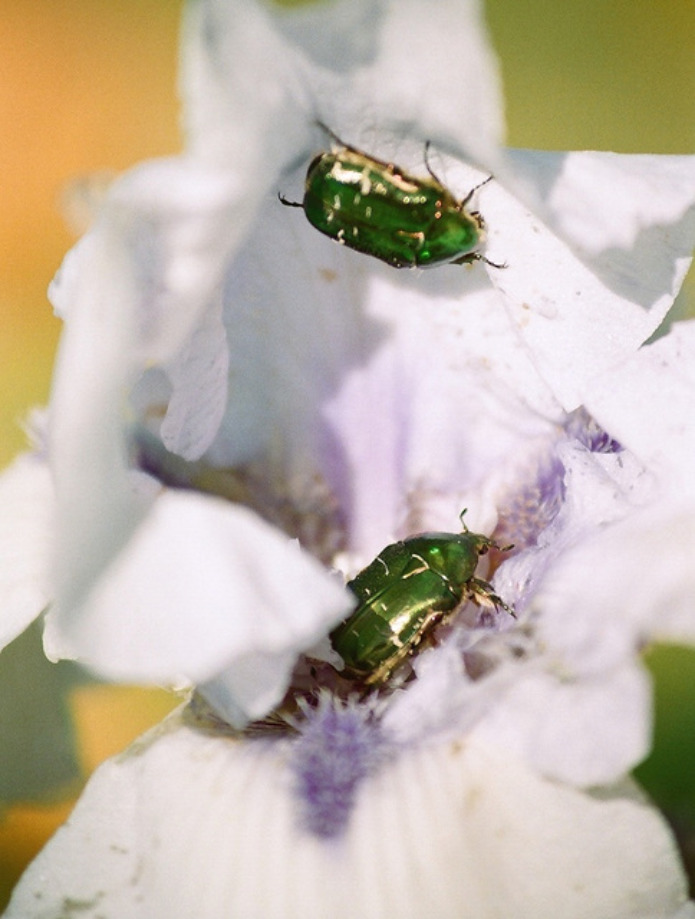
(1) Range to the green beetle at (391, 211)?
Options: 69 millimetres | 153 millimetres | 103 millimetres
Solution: 153 millimetres
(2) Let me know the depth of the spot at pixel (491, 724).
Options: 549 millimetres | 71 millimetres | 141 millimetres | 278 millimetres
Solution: 141 millimetres
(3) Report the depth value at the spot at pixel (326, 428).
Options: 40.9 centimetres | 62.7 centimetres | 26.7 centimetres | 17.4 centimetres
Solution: 17.4 centimetres
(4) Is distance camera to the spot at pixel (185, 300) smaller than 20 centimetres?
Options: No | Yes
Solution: Yes
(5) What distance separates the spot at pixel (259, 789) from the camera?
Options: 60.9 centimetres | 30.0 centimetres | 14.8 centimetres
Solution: 14.8 centimetres
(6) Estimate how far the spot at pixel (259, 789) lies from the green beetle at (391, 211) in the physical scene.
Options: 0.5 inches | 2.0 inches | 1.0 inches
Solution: 2.0 inches
